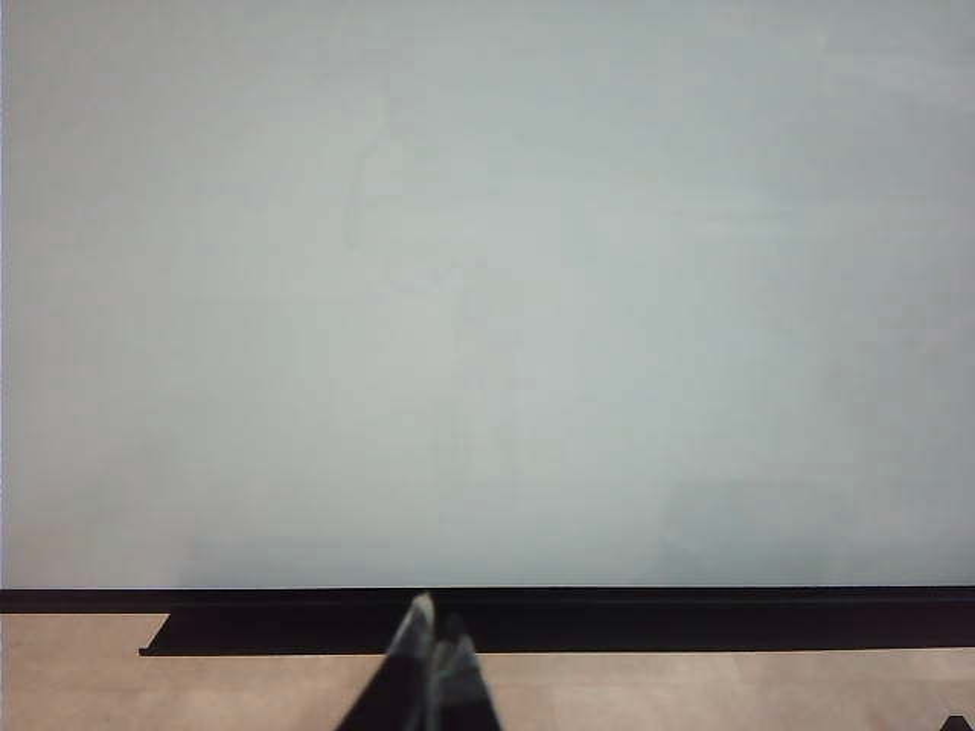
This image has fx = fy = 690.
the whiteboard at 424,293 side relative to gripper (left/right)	left
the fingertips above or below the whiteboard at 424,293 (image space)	below
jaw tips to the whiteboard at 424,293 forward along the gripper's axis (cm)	25
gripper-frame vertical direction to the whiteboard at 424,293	down
